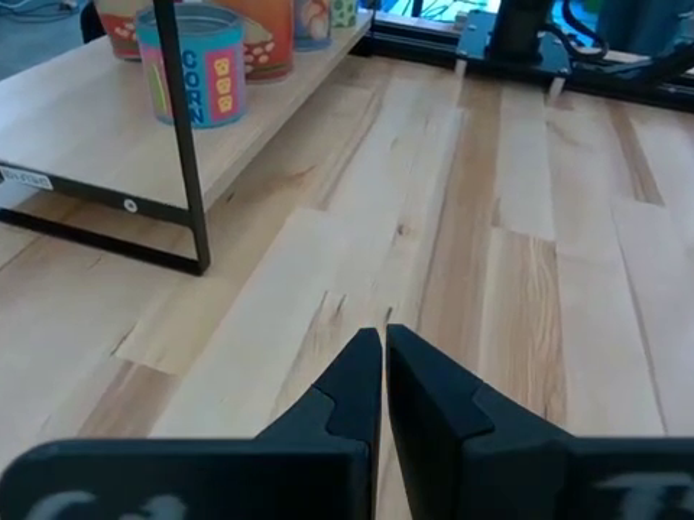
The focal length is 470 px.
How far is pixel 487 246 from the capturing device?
0.30 m

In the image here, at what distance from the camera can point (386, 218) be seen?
0.32m

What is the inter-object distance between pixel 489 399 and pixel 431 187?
295 mm

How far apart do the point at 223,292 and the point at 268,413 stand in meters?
0.08

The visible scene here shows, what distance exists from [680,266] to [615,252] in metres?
0.04

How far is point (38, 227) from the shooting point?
27.7 cm

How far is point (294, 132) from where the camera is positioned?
39.3cm

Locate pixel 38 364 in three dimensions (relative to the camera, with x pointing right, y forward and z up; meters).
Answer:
(-0.142, 0.210, -0.048)

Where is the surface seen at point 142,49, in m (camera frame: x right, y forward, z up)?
(-0.121, 0.274, 0.124)

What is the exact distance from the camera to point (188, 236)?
283 millimetres

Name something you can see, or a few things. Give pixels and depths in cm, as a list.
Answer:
- upright post [181, 137]: 20.7 cm

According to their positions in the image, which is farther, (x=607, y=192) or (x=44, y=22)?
(x=44, y=22)

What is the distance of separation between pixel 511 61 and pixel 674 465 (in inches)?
21.34

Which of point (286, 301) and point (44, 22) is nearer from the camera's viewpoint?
point (286, 301)

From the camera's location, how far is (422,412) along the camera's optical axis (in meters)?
0.07

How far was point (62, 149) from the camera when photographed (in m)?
0.27

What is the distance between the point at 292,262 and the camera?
27.7 cm

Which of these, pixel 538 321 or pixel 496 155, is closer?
pixel 538 321
